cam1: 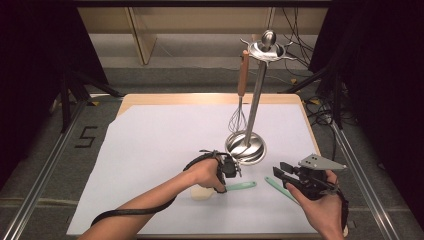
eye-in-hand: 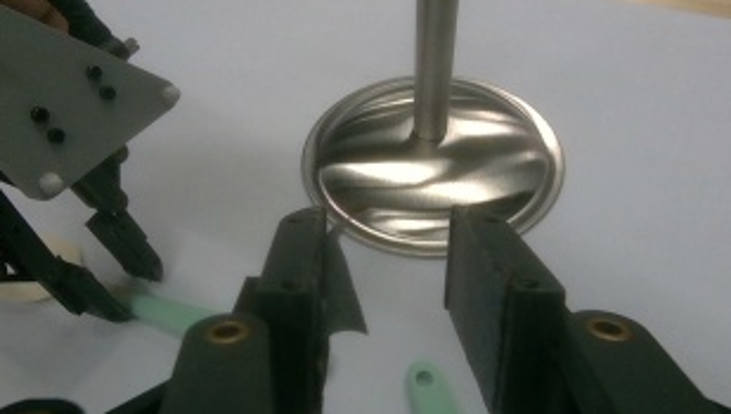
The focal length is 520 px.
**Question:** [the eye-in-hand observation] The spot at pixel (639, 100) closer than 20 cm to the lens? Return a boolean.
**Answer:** False

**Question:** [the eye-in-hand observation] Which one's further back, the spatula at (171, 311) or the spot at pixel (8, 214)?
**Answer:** The spatula at (171, 311)

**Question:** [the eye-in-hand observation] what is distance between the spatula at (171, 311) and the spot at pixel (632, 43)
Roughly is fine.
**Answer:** Around 35 cm

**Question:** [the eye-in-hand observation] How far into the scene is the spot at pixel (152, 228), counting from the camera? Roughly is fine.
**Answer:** Around 28 cm

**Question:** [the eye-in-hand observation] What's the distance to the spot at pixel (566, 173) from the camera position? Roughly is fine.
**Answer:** Around 29 cm

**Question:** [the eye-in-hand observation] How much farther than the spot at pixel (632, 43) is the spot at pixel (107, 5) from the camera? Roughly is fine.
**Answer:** Around 8 cm

